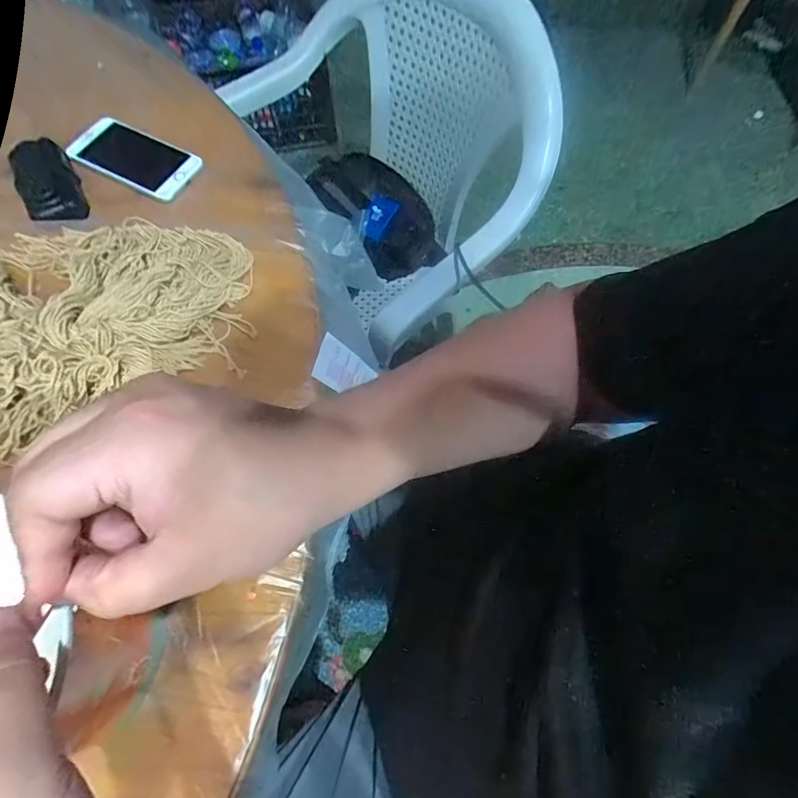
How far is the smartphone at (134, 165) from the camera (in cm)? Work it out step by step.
Edges: (79, 135), (189, 183)
Actual size across the view: about 12.1 cm
Apparent size = sqrt((189 - 79)^2 + (183 - 135)^2) = 120 px
Focal length: about 450 px
Depth = focal length * actual size / apparent size = 450 * 12.1 / 120 = 45.4 cm
